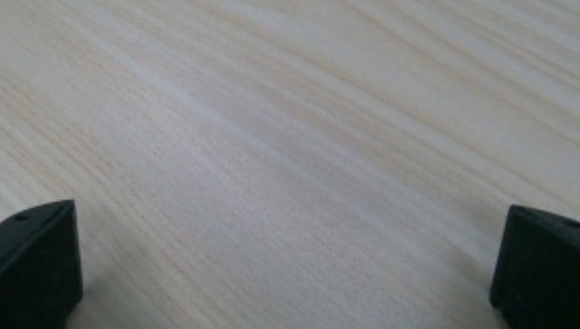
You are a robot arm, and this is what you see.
[request] depth from camera for the bare table at pixel (269, 95)
Spell it out.
[reply] twelve centimetres
[request] How far is the spot at pixel (334, 23) from where the picture was taken? Spell it out.
[reply] fourteen centimetres
[request] How far off is the spot at pixel (205, 118) from the spot at pixel (516, 75)? Spell it out.
[reply] nine centimetres
[request] Determine whether the spot at pixel (164, 146) is located at a distance greater than 20 centimetres from the camera.
[reply] no
[request] How far is the spot at pixel (506, 186) from me, looking through this camera? Spell it out.
[reply] twelve centimetres
